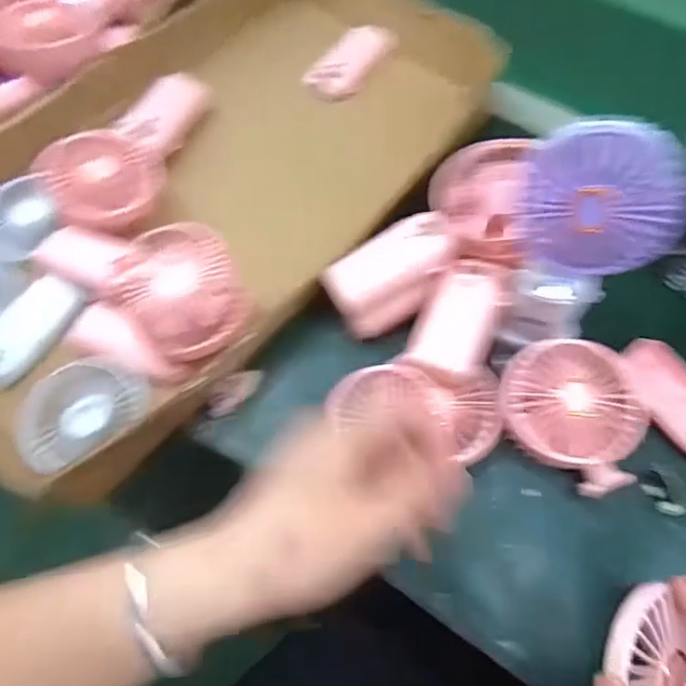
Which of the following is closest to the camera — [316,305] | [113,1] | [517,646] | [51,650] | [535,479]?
[51,650]

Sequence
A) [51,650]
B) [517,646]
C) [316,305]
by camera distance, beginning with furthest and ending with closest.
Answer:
[316,305] > [517,646] > [51,650]

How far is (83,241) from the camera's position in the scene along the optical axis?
1.555 feet

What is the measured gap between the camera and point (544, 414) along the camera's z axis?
0.381 metres

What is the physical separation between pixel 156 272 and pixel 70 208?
0.367 ft

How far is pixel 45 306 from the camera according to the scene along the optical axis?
18.21 inches

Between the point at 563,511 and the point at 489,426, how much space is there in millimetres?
79

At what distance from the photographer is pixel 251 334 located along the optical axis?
436mm

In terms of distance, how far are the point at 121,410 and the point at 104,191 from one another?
184mm

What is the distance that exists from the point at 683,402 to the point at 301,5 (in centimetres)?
51.1

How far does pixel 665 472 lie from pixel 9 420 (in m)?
0.484

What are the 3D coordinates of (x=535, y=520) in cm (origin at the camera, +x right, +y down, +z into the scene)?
(13.6, 12.6, 40.1)

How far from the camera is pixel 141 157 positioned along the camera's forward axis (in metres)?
0.501

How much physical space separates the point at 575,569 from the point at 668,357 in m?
0.169

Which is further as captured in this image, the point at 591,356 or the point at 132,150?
the point at 132,150

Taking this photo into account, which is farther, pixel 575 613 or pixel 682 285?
pixel 682 285

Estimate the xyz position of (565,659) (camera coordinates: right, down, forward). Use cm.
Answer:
(14.2, 20.2, 36.0)

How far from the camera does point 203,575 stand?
0.258 metres

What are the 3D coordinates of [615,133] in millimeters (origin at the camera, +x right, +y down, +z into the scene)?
(146, -112, 307)

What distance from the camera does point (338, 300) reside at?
42.8 cm

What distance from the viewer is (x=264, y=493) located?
0.896 feet

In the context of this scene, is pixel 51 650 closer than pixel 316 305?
Yes

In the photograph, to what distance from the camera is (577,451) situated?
37.6 centimetres
